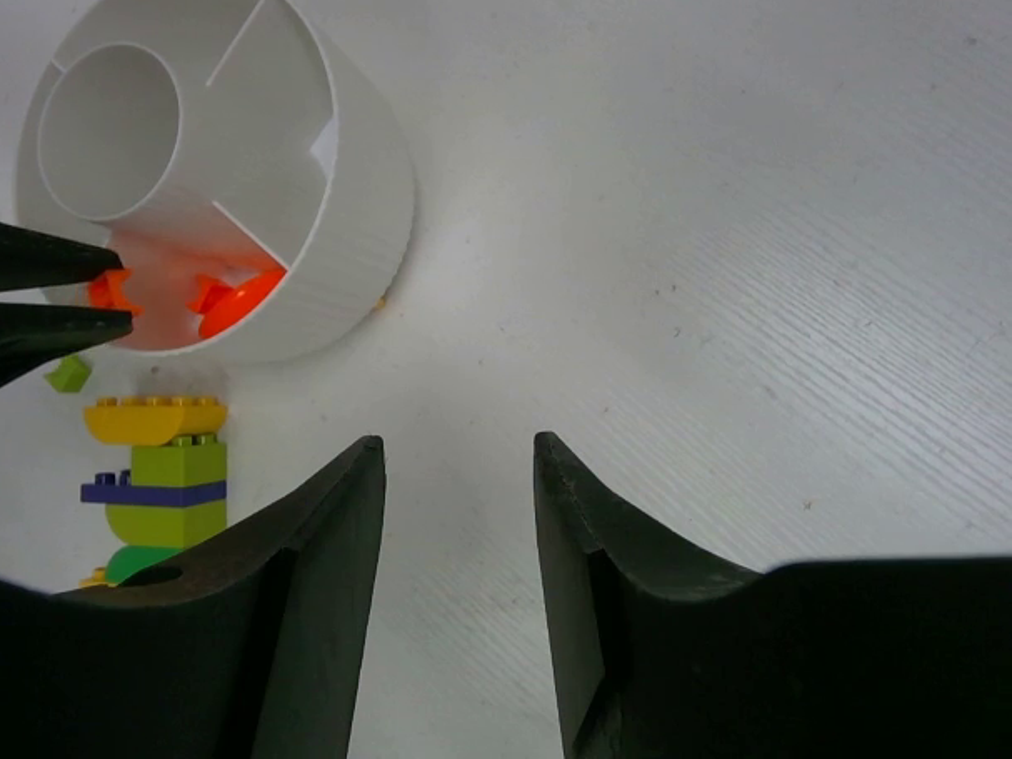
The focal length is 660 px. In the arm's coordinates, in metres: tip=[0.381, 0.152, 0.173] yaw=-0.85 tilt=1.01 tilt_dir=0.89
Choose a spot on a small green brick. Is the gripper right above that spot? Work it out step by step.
Small green brick: pixel (195, 459)
Spot straight below the gripper: (562, 442)
Gap right in the picture ≈ -0.175 m
Gap up in the picture ≈ -0.006 m
Picture right, in the arm's axes = (cos(yaw), sin(yaw)) = (cos(-0.85), sin(-0.85)) = (0.660, -0.751)
Picture up, in the arm's axes = (-sin(yaw), cos(yaw)) = (0.751, 0.660)
Move = gap right × picture right + gap up × picture up = -0.175 × (0.660, -0.751) + (-0.006) × (0.751, 0.660) = (-0.120, 0.127) m
New position = tip + move = (0.381, 0.152) + (-0.120, 0.127) = (0.261, 0.279) m
Distance to move = √((-0.120)² + 0.127²) = 0.175 m
Lined up (within 0.02 m)? 0.175 ≥ 0.02, so no
